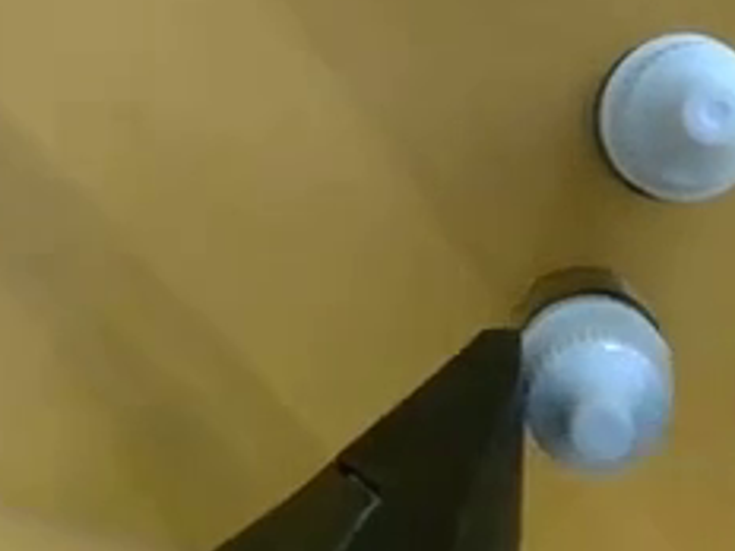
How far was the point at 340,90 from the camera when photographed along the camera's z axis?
0.477 ft

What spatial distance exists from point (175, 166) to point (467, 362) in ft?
0.227

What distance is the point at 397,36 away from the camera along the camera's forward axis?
0.143 m

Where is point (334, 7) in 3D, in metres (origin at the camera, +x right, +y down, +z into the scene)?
(-0.004, -0.037, 0.144)

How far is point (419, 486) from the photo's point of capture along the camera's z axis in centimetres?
7.2

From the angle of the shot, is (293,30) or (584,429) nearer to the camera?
(584,429)

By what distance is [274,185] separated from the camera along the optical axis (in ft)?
0.488

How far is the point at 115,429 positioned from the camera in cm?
15.7

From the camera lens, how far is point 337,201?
147 mm

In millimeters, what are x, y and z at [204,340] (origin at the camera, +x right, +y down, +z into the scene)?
(-22, 9, 153)

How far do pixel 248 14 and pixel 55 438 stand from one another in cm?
6.6

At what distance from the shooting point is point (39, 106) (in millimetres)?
153

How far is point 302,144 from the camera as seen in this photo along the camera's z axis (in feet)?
0.483

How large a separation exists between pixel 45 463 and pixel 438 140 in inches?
2.86

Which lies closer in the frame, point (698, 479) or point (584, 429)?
point (584, 429)

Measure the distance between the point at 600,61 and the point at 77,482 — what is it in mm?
95
